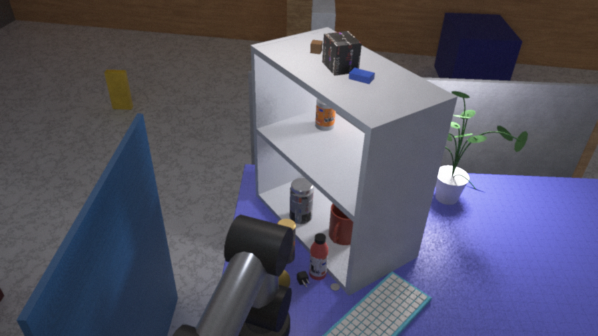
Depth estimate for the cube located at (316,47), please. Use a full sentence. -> As far as I can tell, the cube located at (316,47) is 1.3 m from the camera.
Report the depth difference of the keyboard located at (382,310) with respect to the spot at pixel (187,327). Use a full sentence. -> The difference in camera distance, the keyboard located at (382,310) minus the spot at pixel (187,327), is 0.3 m.
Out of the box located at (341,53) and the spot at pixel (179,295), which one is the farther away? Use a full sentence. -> As for the box located at (341,53) and the spot at pixel (179,295), the farther away is the spot at pixel (179,295).
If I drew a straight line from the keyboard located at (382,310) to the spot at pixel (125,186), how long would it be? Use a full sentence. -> The segment joining the keyboard located at (382,310) and the spot at pixel (125,186) has a length of 0.9 m.
